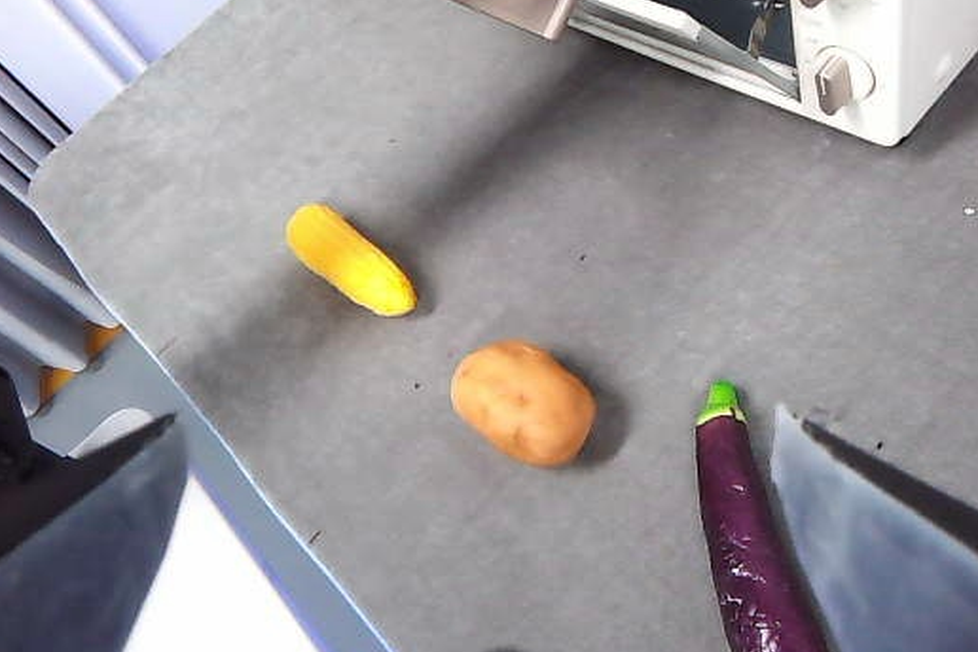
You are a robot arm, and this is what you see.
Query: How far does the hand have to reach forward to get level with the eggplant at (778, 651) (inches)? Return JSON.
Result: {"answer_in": 7.0}
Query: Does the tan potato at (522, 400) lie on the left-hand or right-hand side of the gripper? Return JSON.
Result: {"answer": "right"}
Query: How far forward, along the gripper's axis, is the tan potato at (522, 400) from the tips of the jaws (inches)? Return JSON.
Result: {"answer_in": 11.7}
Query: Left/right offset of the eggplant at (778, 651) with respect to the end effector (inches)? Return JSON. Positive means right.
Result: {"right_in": 5.0}
